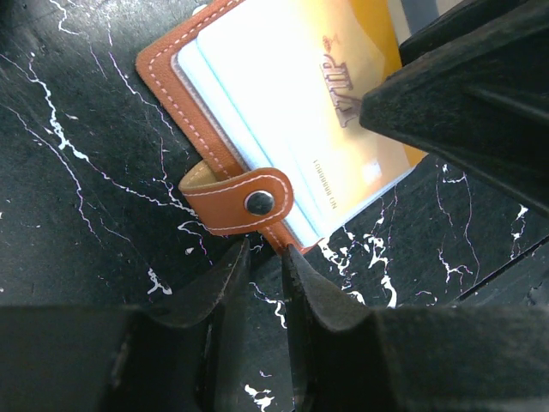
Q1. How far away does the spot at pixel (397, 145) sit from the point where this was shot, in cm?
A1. 14.2 cm

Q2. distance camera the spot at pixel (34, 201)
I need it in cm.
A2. 11.3 cm

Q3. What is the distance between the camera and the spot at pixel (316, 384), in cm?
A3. 6.2 cm

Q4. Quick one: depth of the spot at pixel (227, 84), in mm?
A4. 109 mm

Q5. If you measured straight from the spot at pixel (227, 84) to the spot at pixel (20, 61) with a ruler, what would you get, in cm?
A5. 6.1 cm

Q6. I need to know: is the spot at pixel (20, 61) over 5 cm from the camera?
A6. yes

